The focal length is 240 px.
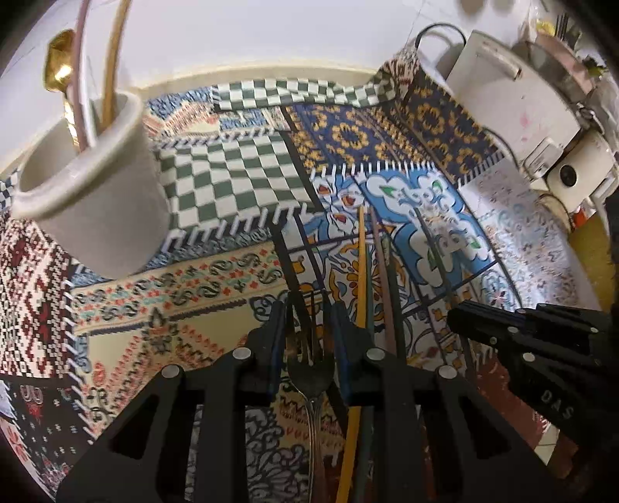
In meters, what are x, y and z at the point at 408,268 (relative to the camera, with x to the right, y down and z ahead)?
(0.075, 0.014, 0.169)

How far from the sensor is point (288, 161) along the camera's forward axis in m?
0.20

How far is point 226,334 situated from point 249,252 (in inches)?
2.14

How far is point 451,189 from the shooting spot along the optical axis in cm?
23.8

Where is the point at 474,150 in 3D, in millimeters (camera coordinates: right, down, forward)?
(184, -110, 201)

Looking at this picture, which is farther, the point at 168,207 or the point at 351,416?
the point at 168,207

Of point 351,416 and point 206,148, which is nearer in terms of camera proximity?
point 351,416

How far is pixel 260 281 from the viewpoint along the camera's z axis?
0.14m

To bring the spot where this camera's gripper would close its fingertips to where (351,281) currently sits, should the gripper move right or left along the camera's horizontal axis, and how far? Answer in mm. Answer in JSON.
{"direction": "right", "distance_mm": 27}

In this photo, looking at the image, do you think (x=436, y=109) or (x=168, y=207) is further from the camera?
(x=436, y=109)

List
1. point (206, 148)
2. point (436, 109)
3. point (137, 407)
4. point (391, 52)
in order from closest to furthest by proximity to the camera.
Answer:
point (137, 407), point (206, 148), point (436, 109), point (391, 52)

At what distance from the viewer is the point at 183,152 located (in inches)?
7.05

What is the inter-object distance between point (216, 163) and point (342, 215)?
0.11 m

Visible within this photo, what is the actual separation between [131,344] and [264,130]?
218 mm

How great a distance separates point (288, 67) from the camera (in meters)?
0.24

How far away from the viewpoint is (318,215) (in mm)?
174

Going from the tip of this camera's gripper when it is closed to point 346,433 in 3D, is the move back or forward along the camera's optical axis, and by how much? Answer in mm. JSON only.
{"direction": "back", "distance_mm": 23}

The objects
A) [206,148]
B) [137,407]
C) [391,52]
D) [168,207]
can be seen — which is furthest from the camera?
[391,52]

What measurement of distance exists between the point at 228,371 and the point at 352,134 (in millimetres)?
253

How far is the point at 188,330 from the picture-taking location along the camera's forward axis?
0.12m

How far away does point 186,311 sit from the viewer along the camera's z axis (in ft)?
0.41

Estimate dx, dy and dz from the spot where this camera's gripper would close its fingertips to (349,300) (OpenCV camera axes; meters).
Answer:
(0.026, -0.002, 0.019)

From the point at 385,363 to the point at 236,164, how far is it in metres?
0.18

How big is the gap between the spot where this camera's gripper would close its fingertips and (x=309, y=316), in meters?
0.01

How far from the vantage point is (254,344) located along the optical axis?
0.09 meters

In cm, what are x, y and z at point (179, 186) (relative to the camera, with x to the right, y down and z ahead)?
(-10.3, -5.0, 16.3)

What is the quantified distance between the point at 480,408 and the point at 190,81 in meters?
0.35
